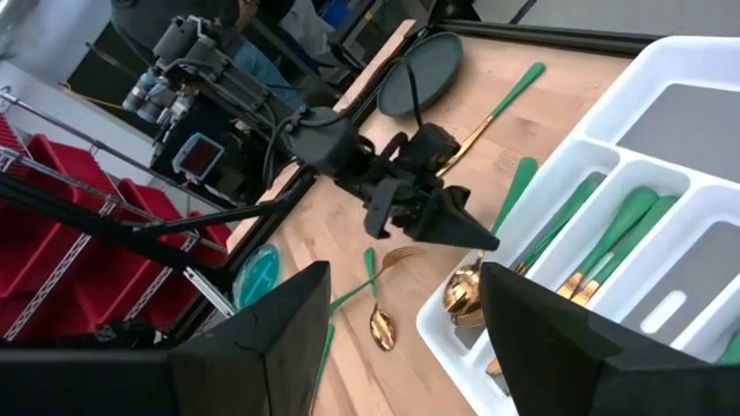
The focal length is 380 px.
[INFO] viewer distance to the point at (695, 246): 12 inches
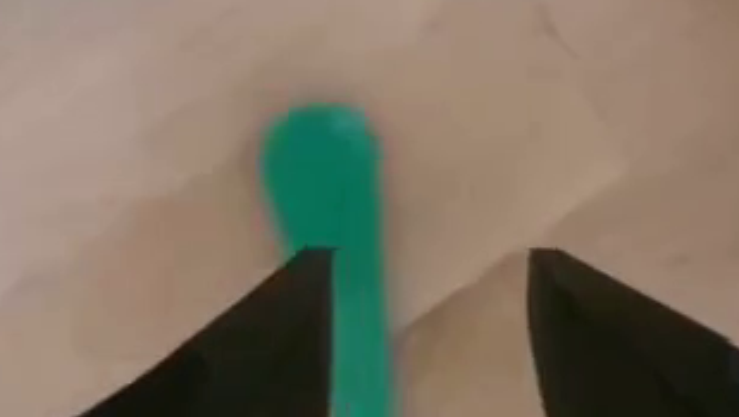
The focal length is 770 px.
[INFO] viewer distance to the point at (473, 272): 6 inches
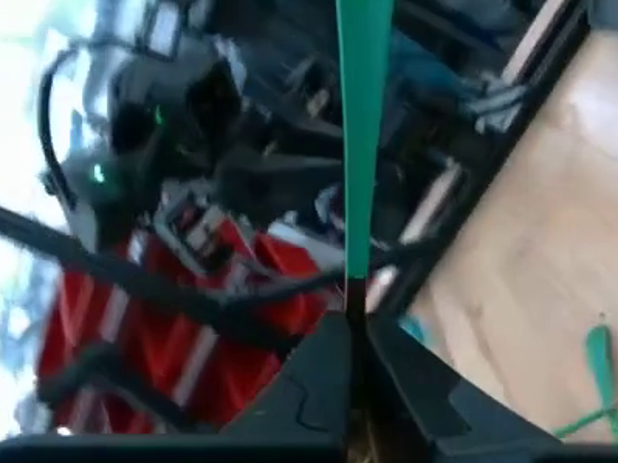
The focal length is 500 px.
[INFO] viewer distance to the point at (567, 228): 17 inches
